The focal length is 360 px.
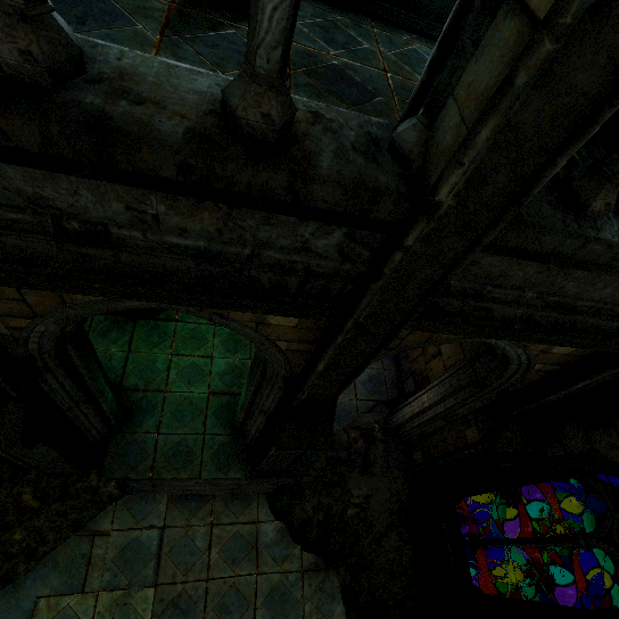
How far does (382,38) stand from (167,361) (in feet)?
22.2

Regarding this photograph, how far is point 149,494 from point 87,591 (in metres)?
1.47

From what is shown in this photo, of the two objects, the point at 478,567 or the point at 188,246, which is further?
the point at 478,567

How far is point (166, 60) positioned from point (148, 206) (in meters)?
0.76

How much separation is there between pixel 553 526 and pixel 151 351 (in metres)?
9.90

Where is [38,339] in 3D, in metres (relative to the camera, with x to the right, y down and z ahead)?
(-2.48, 0.29, 3.39)

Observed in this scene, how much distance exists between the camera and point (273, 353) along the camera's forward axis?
3.95 m

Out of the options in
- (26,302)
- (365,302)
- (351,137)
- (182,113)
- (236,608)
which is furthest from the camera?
(236,608)

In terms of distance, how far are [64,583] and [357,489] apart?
493cm

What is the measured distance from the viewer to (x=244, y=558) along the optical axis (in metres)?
6.13

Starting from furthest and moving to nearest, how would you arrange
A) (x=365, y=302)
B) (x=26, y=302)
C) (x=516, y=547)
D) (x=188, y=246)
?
(x=516, y=547) → (x=26, y=302) → (x=365, y=302) → (x=188, y=246)

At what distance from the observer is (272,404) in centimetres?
505

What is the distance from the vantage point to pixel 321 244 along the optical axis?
7.90 ft

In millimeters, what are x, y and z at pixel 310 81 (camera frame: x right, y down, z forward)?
(11, -2639, 4386)

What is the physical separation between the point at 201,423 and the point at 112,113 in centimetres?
622

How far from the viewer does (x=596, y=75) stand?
1375 mm

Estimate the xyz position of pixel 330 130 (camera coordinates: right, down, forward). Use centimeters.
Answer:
(12, -100, 211)

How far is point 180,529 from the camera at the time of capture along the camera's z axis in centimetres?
609

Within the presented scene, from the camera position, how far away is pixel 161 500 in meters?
6.24

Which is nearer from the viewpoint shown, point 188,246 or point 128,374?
point 188,246

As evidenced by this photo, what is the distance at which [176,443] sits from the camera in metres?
6.65

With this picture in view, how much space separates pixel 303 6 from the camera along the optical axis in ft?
18.2
